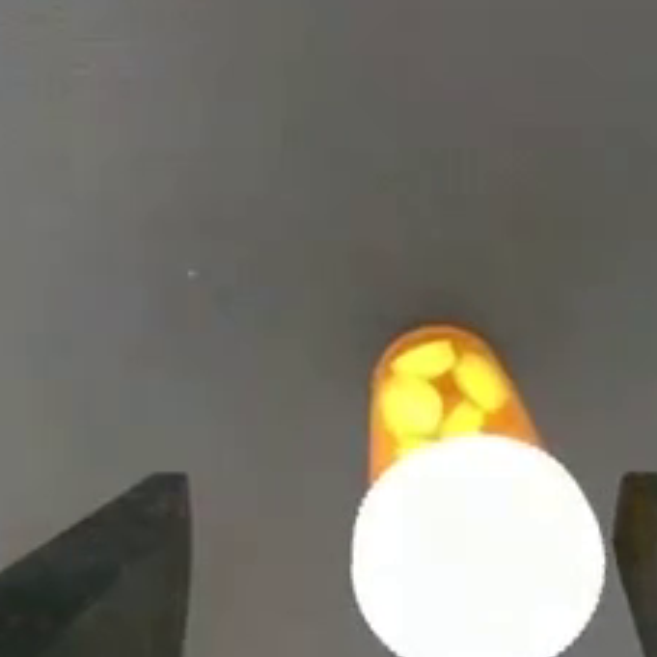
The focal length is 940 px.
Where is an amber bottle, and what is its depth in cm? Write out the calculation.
Position in the image: (464, 519)
Endpoints: (363, 503), (588, 503)
Size in the image = 588 − 363 = 225 px
Real size ≈ 2.2 cm
Depth = focal length × real size / size in the image = 940 × 2.2 / 225 = 9.2 cm
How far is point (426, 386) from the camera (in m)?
0.131
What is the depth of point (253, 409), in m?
0.156
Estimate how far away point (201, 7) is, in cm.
13.9
